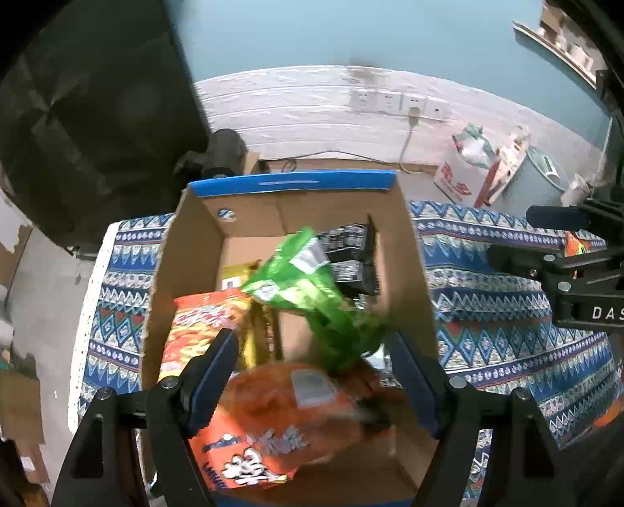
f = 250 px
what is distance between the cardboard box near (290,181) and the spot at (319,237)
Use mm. roughly 73 mm
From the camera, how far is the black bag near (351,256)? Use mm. roughly 245 mm
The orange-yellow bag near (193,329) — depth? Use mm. roughly 169 mm
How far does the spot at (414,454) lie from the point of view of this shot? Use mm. roughly 154 mm
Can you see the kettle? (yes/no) no
